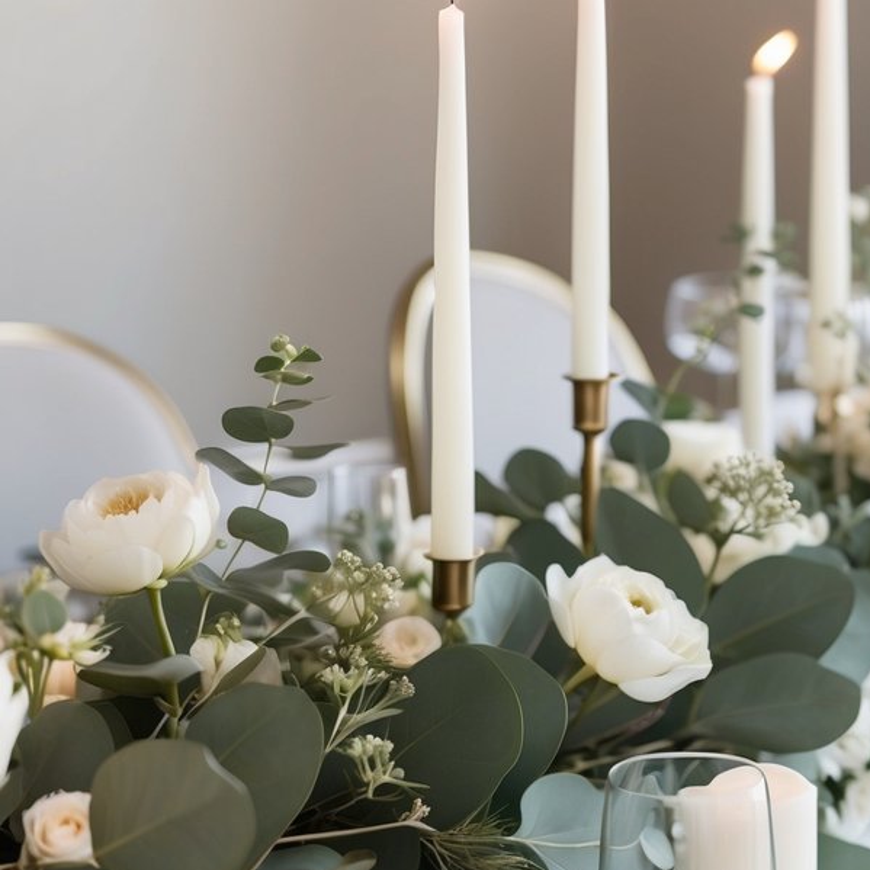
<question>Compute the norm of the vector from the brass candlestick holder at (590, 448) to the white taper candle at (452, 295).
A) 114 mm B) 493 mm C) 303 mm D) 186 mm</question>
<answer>D</answer>
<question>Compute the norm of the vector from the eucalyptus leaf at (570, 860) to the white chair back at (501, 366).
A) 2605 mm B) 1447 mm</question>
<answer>B</answer>
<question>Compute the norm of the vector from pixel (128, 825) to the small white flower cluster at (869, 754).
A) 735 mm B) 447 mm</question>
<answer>B</answer>
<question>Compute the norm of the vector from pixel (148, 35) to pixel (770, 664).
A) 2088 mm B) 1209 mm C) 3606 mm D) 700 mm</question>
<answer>A</answer>
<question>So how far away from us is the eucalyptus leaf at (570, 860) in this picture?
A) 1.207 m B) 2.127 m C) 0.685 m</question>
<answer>A</answer>
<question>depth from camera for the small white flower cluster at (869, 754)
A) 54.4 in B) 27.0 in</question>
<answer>A</answer>
